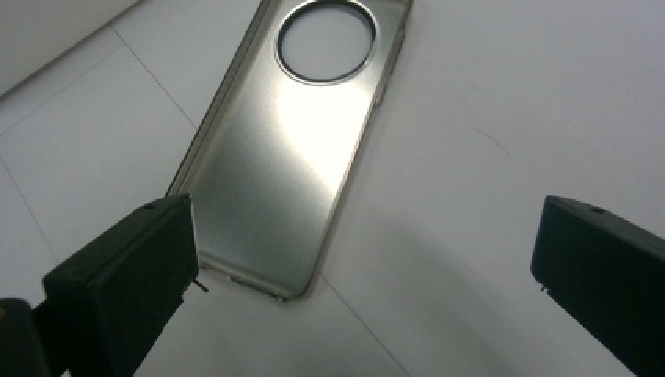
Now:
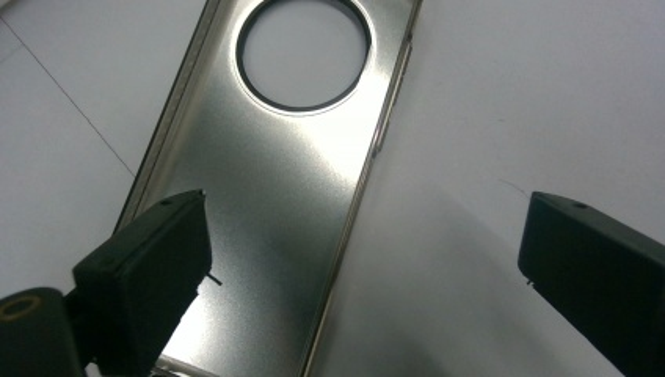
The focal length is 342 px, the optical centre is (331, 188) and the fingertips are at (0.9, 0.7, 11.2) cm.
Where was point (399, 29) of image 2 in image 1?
[395, 22]
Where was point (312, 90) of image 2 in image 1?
[330, 67]
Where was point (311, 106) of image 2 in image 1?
[328, 78]
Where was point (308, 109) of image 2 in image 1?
[326, 80]
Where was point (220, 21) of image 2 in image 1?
[266, 23]
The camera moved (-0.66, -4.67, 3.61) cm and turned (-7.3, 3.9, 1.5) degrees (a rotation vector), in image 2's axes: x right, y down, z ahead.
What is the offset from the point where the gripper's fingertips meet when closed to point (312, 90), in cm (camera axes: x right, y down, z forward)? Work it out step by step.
In image 1: (330, 67)
Lens distortion: small
Without the rotation = (330, 67) rotated by (7.3, -3.9, -1.5) degrees = (302, 15)
Shift in y = 15 - 90 = -75 px
Pixels from centre = 15 - 188 = -173 px
Depth = (focal length * move down - pixels from centre * move ahead) / shift = (342 * (-4.67) - (-173) * 3.61) / (-75) = (-1597.14 - (-624.53)) / (-75) = -972.61 / (-75) = 13.0 cm
Right of the camera = (x - centre x) * depth / focal length = (312 - 331) * 13.0 / 342 = -0.7 cm
Down from the camera = (y - centre y) * depth / focal length = (90 - 188) * 13.0 / 342 = -3.7 cm
Offset = (right, down, depth) - fingertips = (-0.7, -3.7, 13.0) - (0.9, 0.7, 11.2) = (-1.6, -4.4, 1.8) cm
Between the fingers? no
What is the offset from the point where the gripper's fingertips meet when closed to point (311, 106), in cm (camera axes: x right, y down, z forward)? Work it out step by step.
In image 1: (328, 78)
Lens distortion: small
Without the rotation = (328, 78) rotated by (7.3, -3.9, -1.5) degrees = (300, 28)
Shift in y = 28 - 106 = -78 px
Pixels from centre = 28 - 188 = -160 px
Depth = (focal length * move down - pixels from centre * move ahead) / shift = (342 * (-4.67) - (-160) * 3.61) / (-78) = (-1597.14 - (-577.6)) / (-78) = -1019.54 / (-78) = 13.1 cm
Right of the camera = (x - centre x) * depth / focal length = (311 - 331) * 13.1 / 342 = -0.8 cm
Down from the camera = (y - centre y) * depth / focal length = (106 - 188) * 13.1 / 342 = -3.1 cm
Offset = (right, down, depth) - fingertips = (-0.8, -3.1, 13.1) - (0.9, 0.7, 11.2) = (-1.7, -3.8, 1.9) cm
Between the fingers? no
